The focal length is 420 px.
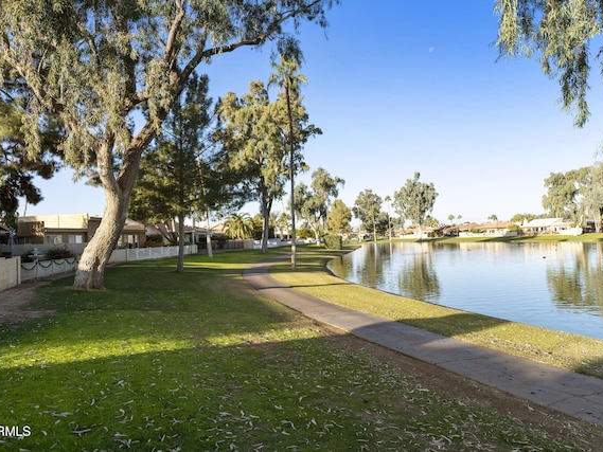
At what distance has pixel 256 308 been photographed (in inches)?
585

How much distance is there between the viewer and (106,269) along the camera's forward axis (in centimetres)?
2636

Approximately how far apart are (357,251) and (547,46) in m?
62.7

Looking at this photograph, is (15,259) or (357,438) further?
(15,259)

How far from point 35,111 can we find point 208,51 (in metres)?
6.81

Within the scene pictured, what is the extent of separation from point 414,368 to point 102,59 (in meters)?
13.9

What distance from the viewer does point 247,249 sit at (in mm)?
66219

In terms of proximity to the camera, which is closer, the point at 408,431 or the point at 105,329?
the point at 408,431

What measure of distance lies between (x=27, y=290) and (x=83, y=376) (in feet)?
38.9

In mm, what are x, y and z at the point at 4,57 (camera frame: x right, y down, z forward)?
(-9878, -5607, 13631)

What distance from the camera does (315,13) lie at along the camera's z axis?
58.5 feet

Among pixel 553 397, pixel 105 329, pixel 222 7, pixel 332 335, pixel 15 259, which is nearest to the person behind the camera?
pixel 553 397

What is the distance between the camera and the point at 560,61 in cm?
1043

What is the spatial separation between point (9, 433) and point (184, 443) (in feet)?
5.92

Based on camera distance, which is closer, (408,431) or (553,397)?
(408,431)

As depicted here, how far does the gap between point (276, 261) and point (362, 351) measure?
30.9 meters

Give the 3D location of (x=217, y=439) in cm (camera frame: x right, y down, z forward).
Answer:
(-91, 232, 448)

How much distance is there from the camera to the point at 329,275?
28.7m

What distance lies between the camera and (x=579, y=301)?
19219 millimetres

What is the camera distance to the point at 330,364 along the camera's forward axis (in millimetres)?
8090

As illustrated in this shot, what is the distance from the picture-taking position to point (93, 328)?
9517mm

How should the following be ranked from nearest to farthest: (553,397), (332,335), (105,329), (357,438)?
(357,438)
(553,397)
(105,329)
(332,335)

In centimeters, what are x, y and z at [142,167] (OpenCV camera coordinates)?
(-1012, -371, 2623)
